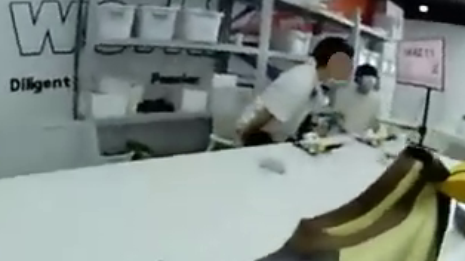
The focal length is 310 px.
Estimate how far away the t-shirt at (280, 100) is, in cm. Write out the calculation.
True size ≈ 29.5 cm
Endpoints: (268, 88), (301, 122)
Size in the image = √((301 − 268)² + (122 − 88)²) = 47 px
Depth = focal length × true size / size in the image = 310 × 29.5 / 47 = 194.6 cm
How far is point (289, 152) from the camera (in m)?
1.457
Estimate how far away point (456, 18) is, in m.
4.296
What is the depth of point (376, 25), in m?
4.154
